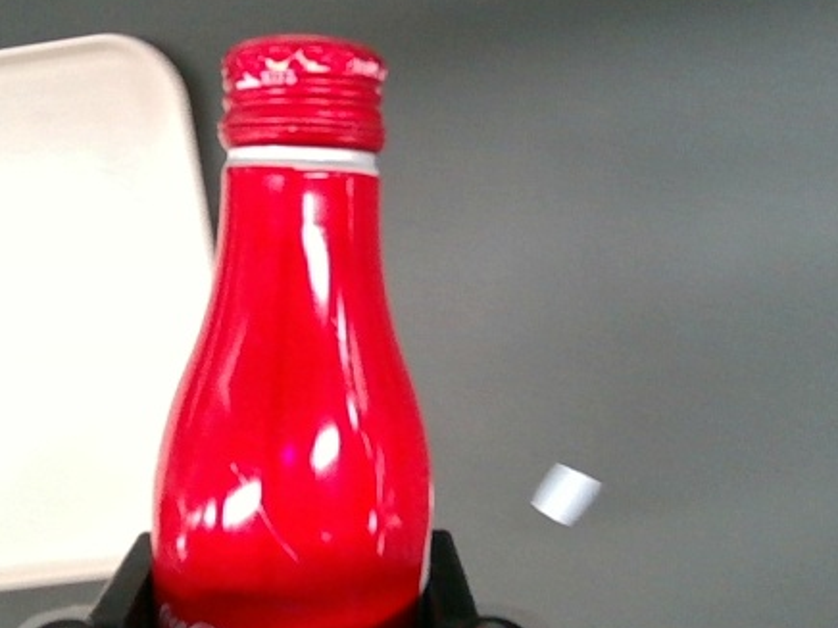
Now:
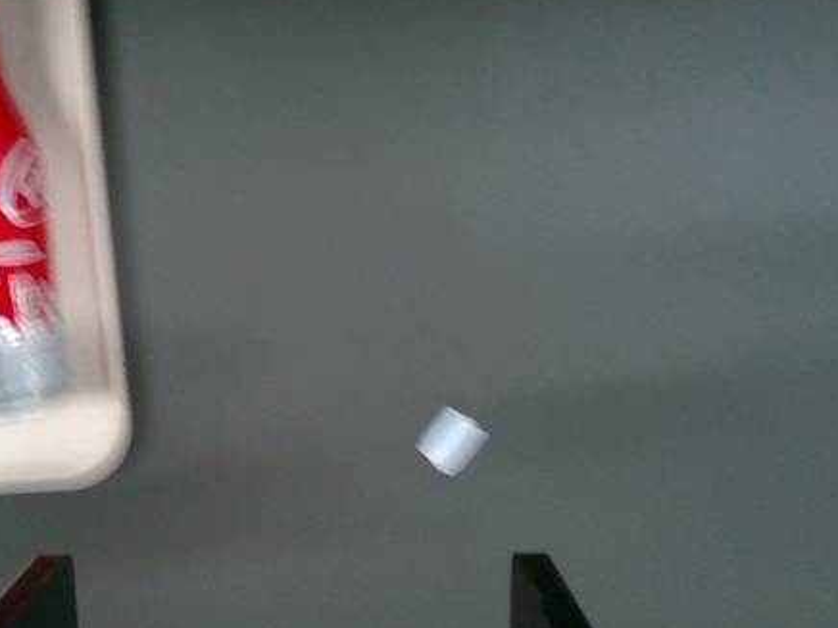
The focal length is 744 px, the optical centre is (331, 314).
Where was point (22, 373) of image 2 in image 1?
hidden
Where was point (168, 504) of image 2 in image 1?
hidden
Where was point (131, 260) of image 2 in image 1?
hidden
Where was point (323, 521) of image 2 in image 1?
hidden
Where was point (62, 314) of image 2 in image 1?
hidden
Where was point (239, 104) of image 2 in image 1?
hidden
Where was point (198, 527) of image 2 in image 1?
hidden
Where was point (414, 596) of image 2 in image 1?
out of view
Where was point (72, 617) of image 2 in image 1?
on the gripper
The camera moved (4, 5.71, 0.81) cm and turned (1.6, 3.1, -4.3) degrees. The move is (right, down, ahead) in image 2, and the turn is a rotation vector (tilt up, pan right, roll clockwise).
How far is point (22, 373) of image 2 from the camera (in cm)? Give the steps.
Same point in image 1: hidden, so can't triangulate
Depth by eye ~ 34.8 cm
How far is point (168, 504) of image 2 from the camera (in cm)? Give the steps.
Same point in image 1: hidden, so can't triangulate
Depth by eye ~ 38.2 cm
